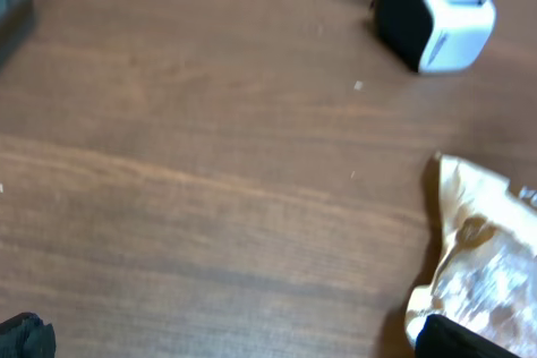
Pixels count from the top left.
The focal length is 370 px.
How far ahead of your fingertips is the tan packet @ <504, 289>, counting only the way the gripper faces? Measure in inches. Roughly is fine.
3
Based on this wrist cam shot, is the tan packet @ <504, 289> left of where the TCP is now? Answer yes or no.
no
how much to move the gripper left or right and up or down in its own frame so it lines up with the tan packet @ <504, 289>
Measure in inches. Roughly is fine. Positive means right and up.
(6, -2)
